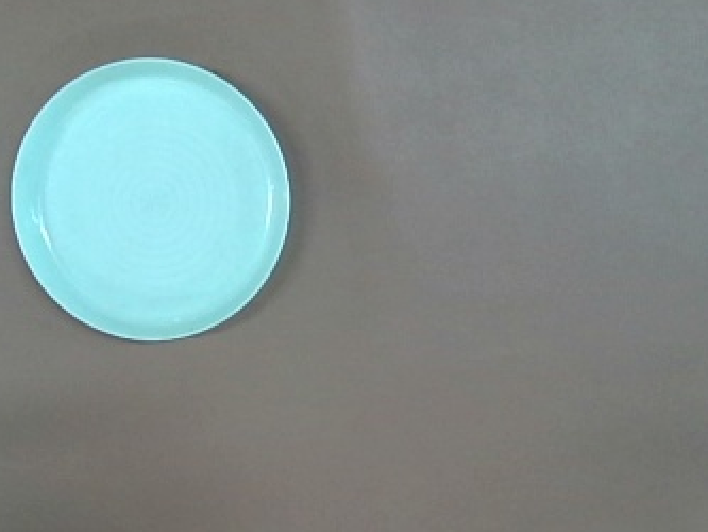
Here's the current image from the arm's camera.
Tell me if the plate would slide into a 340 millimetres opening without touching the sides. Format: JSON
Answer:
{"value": true}
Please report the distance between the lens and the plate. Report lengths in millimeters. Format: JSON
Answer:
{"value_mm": 554}
